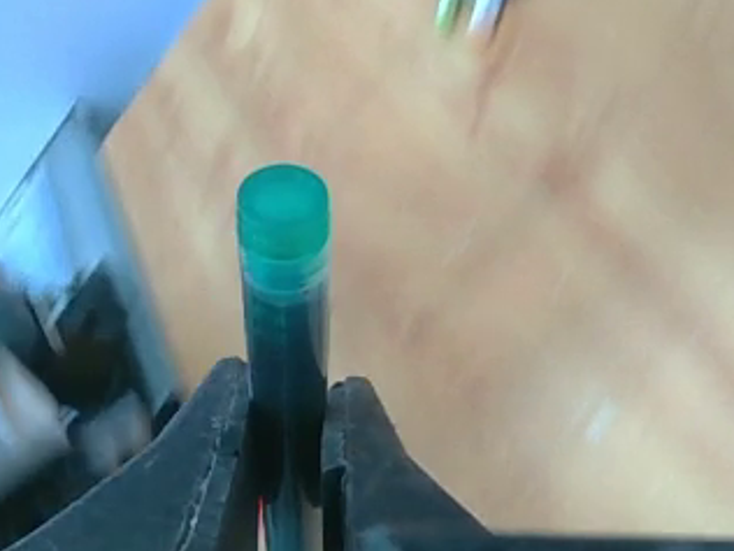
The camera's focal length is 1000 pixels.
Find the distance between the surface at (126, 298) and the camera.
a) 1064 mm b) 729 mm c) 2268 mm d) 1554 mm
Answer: b
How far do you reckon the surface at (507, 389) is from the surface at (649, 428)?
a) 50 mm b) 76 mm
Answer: b
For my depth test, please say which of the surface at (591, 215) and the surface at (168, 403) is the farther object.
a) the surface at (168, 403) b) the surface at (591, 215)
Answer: a
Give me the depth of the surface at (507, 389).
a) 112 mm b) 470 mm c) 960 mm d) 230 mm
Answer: b
